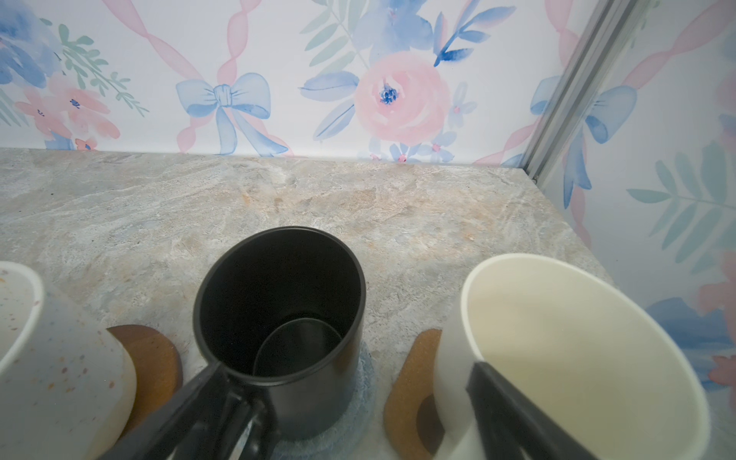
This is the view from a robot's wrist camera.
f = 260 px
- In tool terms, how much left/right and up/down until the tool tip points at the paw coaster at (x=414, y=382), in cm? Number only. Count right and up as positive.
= (5.0, -8.9)
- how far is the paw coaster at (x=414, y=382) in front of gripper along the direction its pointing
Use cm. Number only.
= 5.8
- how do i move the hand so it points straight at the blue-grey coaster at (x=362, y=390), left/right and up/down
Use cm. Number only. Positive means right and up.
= (1.2, -9.0)
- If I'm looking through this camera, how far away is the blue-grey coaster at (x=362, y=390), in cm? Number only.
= 18.3
